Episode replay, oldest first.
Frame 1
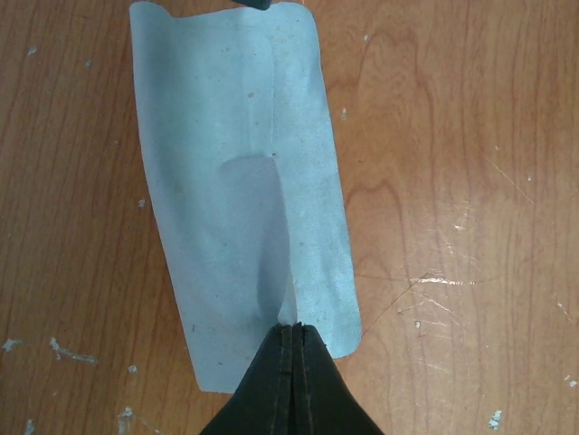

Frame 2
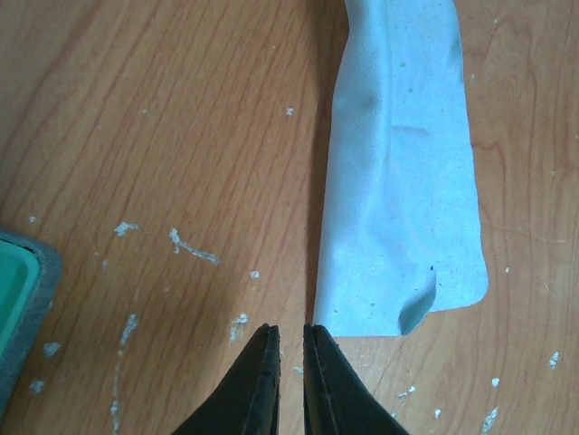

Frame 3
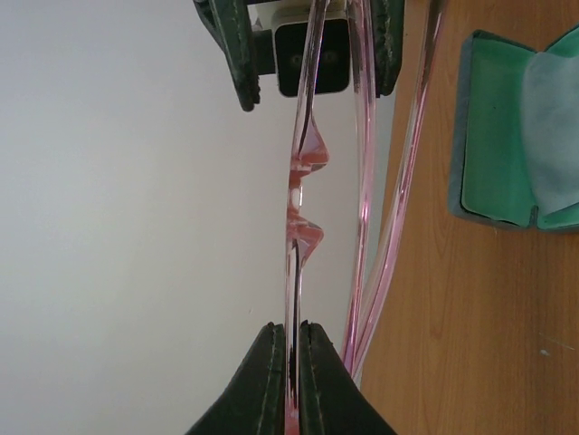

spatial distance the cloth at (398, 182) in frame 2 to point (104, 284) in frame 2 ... 5 inches.
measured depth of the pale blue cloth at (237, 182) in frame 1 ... 5 inches.
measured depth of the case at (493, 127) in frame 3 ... 11 inches.
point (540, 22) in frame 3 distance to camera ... 13 inches.
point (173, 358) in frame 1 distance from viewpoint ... 5 inches.
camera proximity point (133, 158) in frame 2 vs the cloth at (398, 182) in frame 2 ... Point (133, 158) in frame 2.
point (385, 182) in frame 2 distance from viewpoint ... 6 inches.
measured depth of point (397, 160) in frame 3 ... 24 inches.
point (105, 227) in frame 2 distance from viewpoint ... 5 inches.
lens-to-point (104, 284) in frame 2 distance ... 5 inches.
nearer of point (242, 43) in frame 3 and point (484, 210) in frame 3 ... Point (242, 43) in frame 3.
